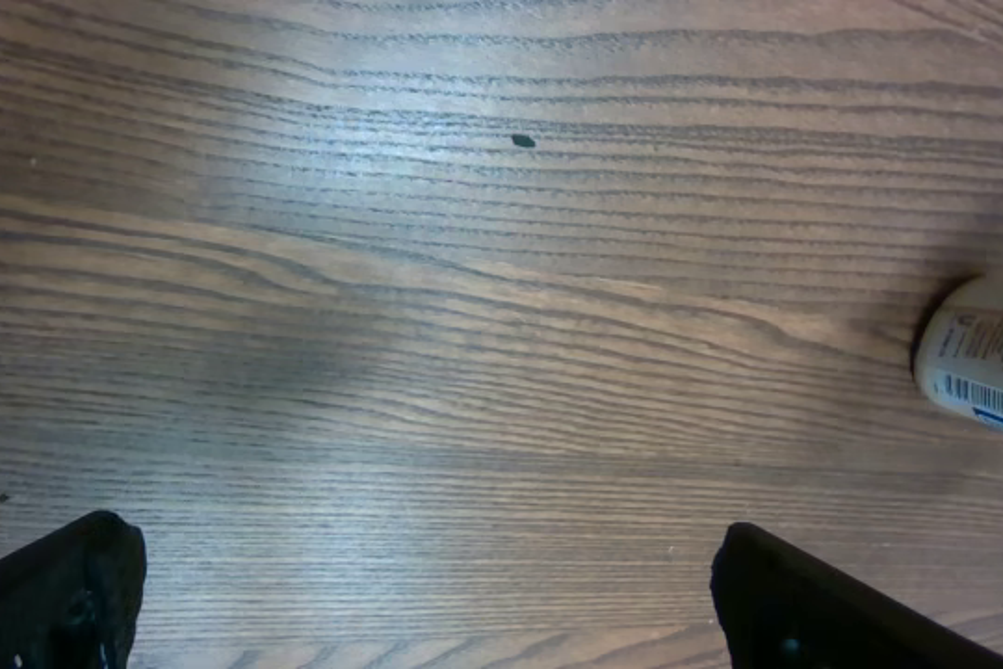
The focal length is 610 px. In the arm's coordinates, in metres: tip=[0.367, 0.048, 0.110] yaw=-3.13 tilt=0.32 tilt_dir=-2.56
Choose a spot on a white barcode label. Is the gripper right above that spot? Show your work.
White barcode label: at (968, 391)
Where the gripper would land: (328, 337)
Gap right in the image ≈ 0.277 m
Gap up in the image ≈ -0.035 m
Image right, in the arm's axes = (cos(yaw), sin(yaw)) = (cos(-3.13), sin(-3.13)) = (-1.000, -0.012)
Image up, in the arm's axes = (-sin(yaw), cos(yaw)) = (0.012, -1.000)
Move = gap right × image right + gap up × image up = 0.277 × (-1.000, -0.012) + (-0.035) × (0.012, -1.000) = (-0.277, 0.032) m
Goal = tip + move = (0.367, 0.048) + (-0.277, 0.032) = (0.090, 0.080) m
Length of the move = √((-0.277)² + 0.032²) = 0.279 m
Lined up (within 0.02 m)? 0.279 ≥ 0.02, so no
